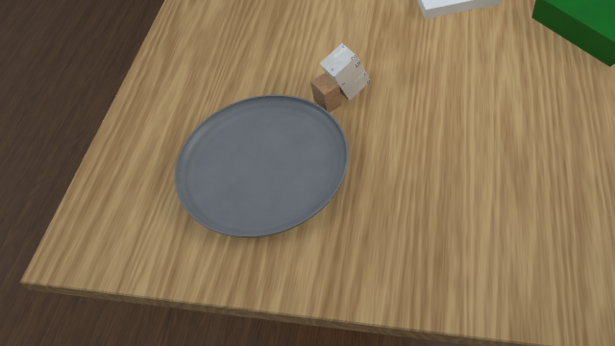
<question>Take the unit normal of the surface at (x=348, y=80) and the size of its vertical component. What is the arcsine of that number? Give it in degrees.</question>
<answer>0</answer>
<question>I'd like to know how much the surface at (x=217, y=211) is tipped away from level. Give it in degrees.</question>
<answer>2</answer>
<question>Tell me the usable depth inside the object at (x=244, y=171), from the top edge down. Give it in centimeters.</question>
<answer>1.6</answer>
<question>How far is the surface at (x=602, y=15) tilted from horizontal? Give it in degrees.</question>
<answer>0</answer>
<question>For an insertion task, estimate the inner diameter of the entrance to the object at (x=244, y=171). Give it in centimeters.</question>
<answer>27.0</answer>
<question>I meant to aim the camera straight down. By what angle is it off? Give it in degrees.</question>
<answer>37</answer>
